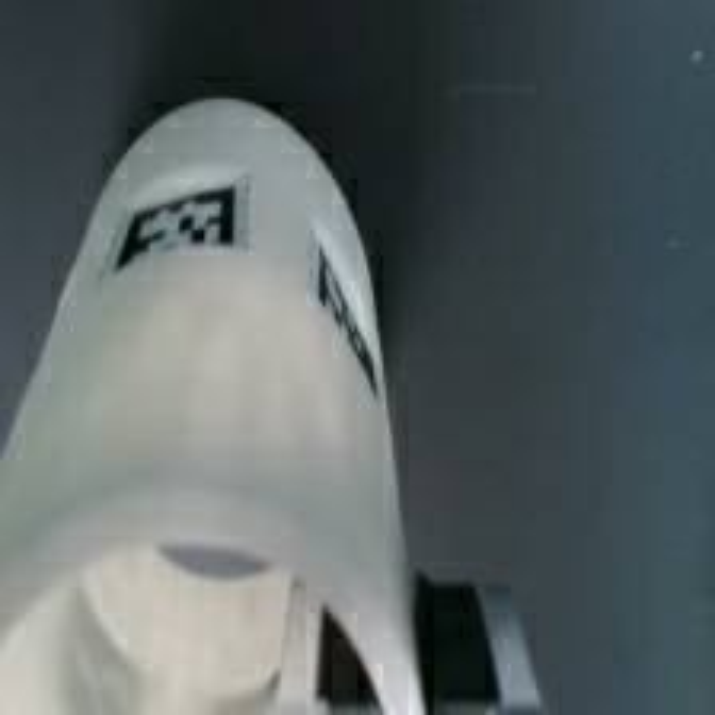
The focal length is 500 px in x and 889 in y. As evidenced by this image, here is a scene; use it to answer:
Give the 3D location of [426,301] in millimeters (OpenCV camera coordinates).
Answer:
(20, -9, 157)

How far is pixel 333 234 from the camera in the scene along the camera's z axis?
0.094m

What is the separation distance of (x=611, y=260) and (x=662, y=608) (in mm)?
77

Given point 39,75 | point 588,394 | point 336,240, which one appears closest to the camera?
point 336,240

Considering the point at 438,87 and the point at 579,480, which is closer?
the point at 438,87

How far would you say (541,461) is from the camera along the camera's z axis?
0.551ft

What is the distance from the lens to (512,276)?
0.513 ft

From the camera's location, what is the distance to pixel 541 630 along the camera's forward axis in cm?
18.0

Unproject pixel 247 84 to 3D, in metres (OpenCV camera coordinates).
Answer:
(-0.033, -0.043, 0.144)

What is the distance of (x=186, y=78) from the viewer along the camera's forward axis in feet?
0.472

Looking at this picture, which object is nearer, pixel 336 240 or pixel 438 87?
pixel 336 240

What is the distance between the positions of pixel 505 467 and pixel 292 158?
10.3cm

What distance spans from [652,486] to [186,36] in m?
0.168

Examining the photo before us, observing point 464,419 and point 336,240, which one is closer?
point 336,240

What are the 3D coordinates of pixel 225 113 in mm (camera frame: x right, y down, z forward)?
(-27, -26, 98)

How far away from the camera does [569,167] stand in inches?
5.92

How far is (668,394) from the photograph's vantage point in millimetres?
164

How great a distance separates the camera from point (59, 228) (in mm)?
151

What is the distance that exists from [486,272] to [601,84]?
1.72 inches

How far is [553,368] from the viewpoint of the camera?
0.162 meters

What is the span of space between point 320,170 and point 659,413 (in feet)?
0.415

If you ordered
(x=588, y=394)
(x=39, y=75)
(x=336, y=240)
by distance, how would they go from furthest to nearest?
(x=588, y=394), (x=39, y=75), (x=336, y=240)
